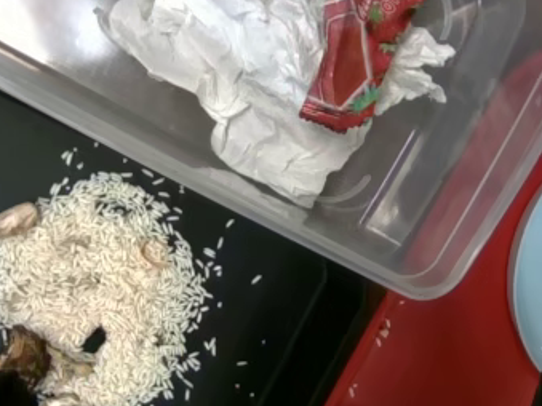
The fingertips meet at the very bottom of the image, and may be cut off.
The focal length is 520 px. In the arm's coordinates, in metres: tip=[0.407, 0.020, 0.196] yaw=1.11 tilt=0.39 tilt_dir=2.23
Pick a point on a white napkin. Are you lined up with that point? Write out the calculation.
White napkin: at (221, 34)
Spot straight below the gripper: (218, 236)
Gap right in the picture ≈ 0.000 m
Gap up in the picture ≈ 0.105 m
Picture right, in the arm's axes = (cos(yaw), sin(yaw)) = (cos(1.11), sin(1.11)) = (0.445, 0.896)
Picture up, in the arm's axes = (-sin(yaw), cos(yaw)) = (-0.896, 0.445)
Move = gap right * picture right + gap up * picture up = 0.000 * (0.445, 0.896) + 0.105 * (-0.896, 0.445) = (-0.094, 0.047) m
Goal = tip + move = (0.407, 0.020) + (-0.094, 0.047) = (0.313, 0.067) m
Distance to move = sqrt((-0.094)^2 + 0.047^2) = 0.105 m
Lined up (within 0.02 m)? 0.105 >= 0.02, so no
